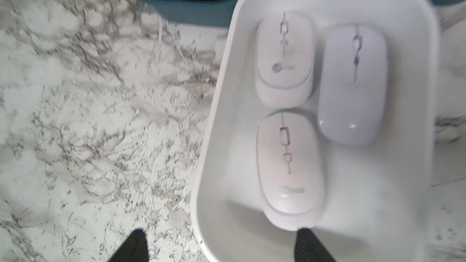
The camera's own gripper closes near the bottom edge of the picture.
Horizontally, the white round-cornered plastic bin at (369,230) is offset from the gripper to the right.
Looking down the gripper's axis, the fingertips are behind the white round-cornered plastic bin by 10.2 centimetres.
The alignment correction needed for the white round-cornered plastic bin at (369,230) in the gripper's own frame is 13.0 centimetres to the right and 11.7 centimetres down.
